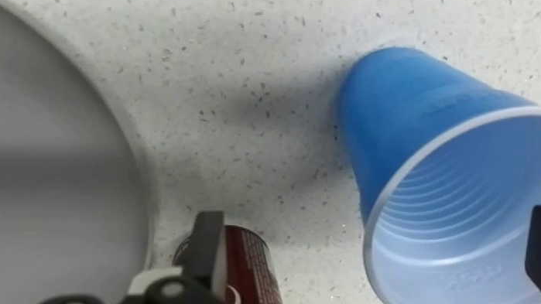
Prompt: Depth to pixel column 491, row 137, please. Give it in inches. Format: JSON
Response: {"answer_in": 9.4}

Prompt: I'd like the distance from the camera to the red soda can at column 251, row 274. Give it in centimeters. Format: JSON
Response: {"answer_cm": 27.9}

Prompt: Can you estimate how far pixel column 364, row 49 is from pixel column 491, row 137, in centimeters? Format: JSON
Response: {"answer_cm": 7.7}

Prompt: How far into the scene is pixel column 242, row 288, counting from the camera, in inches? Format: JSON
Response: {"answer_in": 10.4}

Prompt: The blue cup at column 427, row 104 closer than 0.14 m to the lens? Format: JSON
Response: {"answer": false}

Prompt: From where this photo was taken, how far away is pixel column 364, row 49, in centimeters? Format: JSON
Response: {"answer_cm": 28.1}

